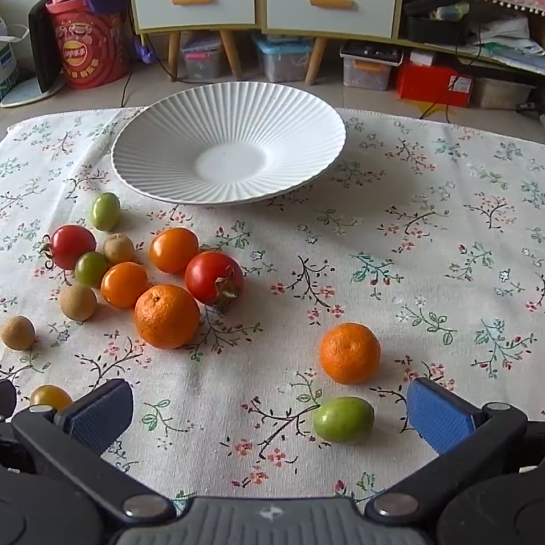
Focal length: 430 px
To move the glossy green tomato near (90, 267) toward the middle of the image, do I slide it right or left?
right
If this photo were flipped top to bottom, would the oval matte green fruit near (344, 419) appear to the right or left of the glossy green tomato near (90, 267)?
right
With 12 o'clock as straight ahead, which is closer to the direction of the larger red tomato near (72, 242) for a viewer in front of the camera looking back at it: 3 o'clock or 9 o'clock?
3 o'clock
